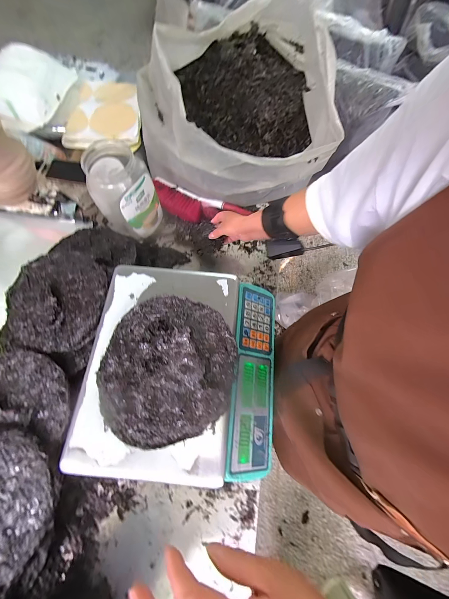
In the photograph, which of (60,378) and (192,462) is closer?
(192,462)

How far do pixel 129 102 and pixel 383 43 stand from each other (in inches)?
34.14

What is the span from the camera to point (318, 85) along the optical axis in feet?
2.311

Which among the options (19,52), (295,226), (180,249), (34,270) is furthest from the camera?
(19,52)

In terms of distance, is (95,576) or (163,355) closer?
(163,355)

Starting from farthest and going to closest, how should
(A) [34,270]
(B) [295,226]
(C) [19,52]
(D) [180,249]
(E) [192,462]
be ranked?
(C) [19,52]
(D) [180,249]
(A) [34,270]
(B) [295,226]
(E) [192,462]

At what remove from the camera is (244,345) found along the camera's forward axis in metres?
0.424

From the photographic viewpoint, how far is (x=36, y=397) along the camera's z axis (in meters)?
0.429

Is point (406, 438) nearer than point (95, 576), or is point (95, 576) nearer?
point (406, 438)

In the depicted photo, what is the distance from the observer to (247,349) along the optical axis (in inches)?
16.71

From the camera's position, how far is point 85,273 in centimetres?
49.0

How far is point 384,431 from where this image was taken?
177mm

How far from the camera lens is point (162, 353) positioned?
34.9 centimetres

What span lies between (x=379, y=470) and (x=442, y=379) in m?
0.105

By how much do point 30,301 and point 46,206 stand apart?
0.395 meters

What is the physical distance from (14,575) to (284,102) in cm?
114.2

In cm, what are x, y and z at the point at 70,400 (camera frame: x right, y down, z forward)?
(-28.2, 18.4, 43.0)

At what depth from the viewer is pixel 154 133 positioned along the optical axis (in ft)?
1.866

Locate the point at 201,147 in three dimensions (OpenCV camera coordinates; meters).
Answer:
(-0.049, -0.332, 0.511)

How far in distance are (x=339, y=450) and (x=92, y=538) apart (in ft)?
1.690

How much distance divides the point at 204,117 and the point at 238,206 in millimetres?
272

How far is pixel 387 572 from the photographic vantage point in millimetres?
210

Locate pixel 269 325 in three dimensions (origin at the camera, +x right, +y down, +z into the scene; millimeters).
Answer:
(89, 53, 470)
